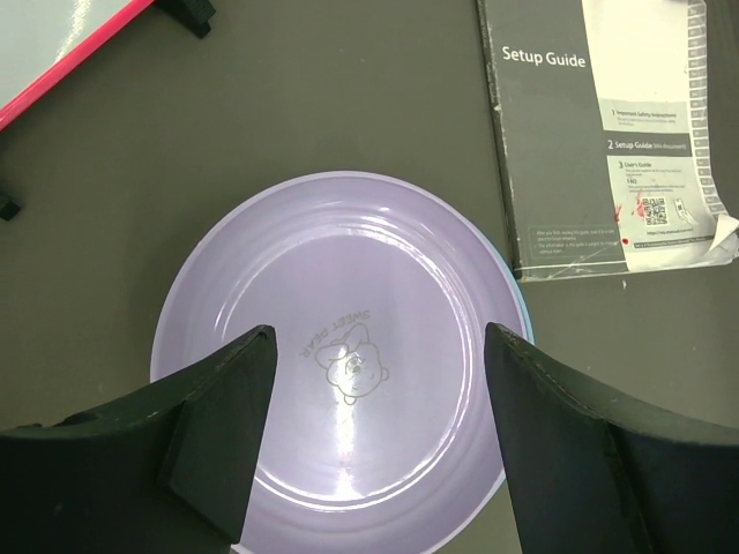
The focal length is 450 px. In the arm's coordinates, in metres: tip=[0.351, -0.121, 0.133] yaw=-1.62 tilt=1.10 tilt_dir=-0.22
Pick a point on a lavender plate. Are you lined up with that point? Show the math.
Lavender plate: pixel (334, 358)
Going straight down, the gripper lands at: (320, 350)
Offset right in the picture ~ 0.007 m
Offset up in the picture ~ -0.005 m
Picture right, in the arm's axes = (cos(yaw), sin(yaw)) = (cos(-1.62), sin(-1.62)) = (-0.049, -0.999)
Picture up, in the arm's axes = (-sin(yaw), cos(yaw)) = (0.999, -0.049)
Move = offset right * picture right + offset up * picture up = 0.007 * (-0.049, -0.999) + (-0.005) * (0.999, -0.049) = (-0.005, -0.007) m
Target = tip + move = (0.351, -0.121) + (-0.005, -0.007) = (0.346, -0.128) m
Length of the move = sqrt((-0.005)**2 + (-0.007)**2) = 0.009 m
Lined up (within 0.02 m)? 0.009 < 0.02, so yes
